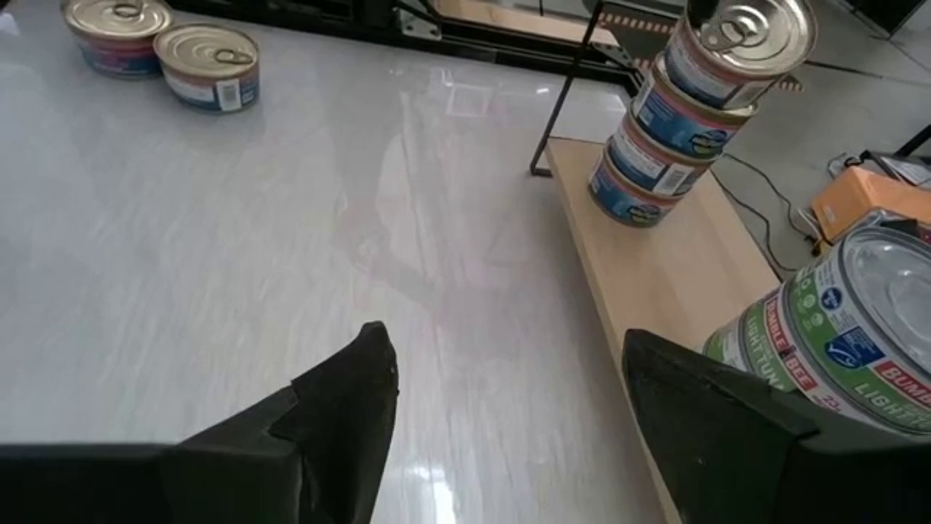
Query: Tell me whether the jaws would still fall short of the silver-grey lid near column 888, row 256 once pushed 8.2 inches along their axis.
Result: No
Query: Which way should the end effector shift to line up with the silver-grey lid near column 888, row 256, left or right?
Result: Right
Query: How far must the fingertips go to be at the blue salmon tin near column 632, row 205, in inches? Don't use digits.
Result: Thirteen inches
